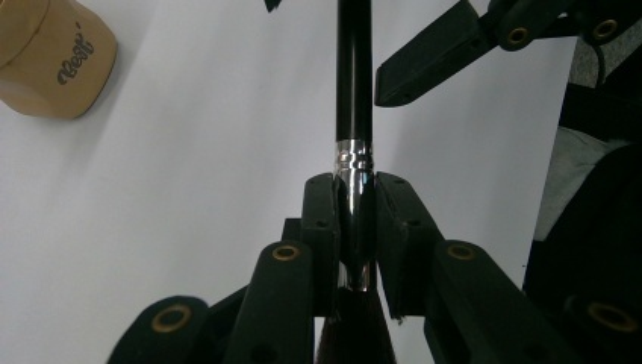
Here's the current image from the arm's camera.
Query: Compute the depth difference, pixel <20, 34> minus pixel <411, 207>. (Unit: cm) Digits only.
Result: 9.9
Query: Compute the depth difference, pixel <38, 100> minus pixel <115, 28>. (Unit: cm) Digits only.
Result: -4.2
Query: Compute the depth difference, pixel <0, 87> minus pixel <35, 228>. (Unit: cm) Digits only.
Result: -3.2
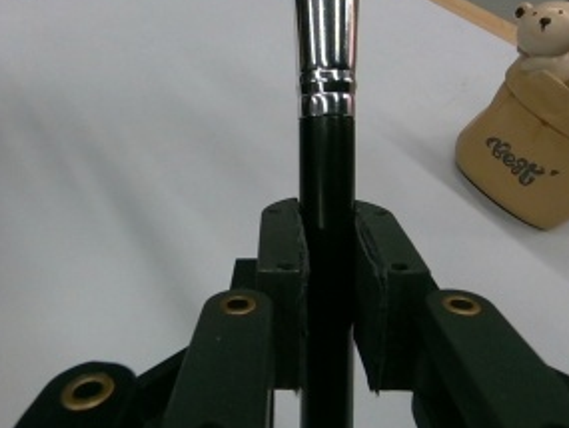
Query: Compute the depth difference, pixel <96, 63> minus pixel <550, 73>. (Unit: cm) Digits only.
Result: 10.3
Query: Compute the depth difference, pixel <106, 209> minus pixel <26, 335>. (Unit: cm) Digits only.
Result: 4.6
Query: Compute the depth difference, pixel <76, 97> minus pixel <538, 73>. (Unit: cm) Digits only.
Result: 7.2
